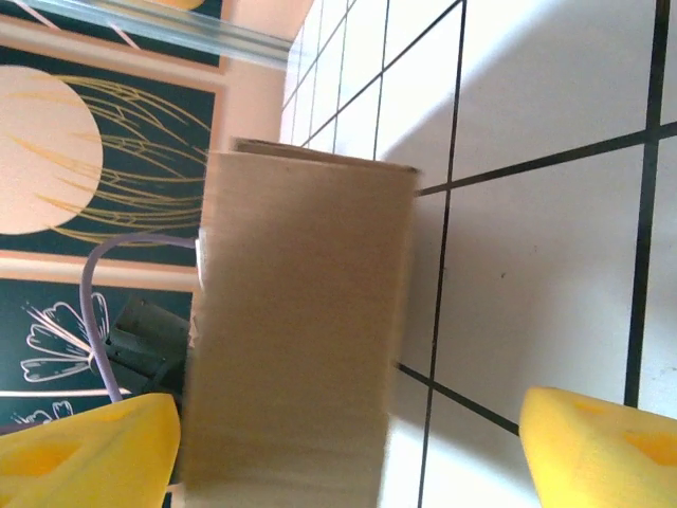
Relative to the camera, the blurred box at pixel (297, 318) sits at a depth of 10.1 centimetres.
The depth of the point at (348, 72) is 38.3 centimetres.
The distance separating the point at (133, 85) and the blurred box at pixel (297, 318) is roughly 73.5 centimetres.
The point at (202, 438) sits 10.1 centimetres from the camera.
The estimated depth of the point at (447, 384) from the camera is 19.7 centimetres.
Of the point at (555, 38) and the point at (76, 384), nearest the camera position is the point at (555, 38).
